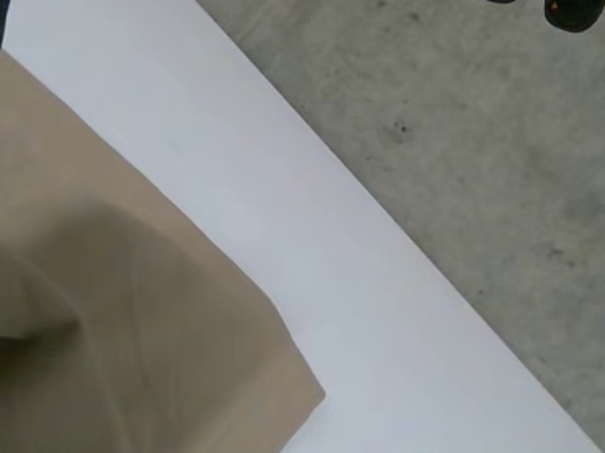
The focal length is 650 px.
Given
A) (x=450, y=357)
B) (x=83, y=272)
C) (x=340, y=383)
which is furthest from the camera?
(x=450, y=357)

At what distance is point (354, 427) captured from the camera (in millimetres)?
425

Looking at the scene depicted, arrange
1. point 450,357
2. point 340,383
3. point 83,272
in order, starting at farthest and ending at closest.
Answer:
1. point 450,357
2. point 340,383
3. point 83,272

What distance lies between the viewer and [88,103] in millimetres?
455

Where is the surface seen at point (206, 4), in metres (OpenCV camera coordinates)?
(-0.113, -0.262, 0.739)

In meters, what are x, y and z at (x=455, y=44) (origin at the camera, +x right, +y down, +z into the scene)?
(0.157, -0.186, 0.644)

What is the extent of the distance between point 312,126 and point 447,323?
262mm

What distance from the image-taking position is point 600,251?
2.114 ft

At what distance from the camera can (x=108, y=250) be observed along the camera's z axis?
0.365 m

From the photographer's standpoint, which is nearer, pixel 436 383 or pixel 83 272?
pixel 83 272

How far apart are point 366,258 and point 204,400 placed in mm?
283

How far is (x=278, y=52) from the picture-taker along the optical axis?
0.721 meters

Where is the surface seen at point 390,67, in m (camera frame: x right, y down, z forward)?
(0.094, -0.170, 0.676)

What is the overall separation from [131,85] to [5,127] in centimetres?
15.9

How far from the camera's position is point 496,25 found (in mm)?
623

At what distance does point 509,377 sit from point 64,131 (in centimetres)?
48.8

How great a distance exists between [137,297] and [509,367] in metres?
0.448

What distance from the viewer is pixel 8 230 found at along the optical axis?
33.3 cm

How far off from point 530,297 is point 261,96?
356 millimetres

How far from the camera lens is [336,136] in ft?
2.363

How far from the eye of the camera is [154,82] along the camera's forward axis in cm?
54.2

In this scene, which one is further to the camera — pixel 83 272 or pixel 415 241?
pixel 415 241

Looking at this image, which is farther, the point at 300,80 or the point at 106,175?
the point at 300,80
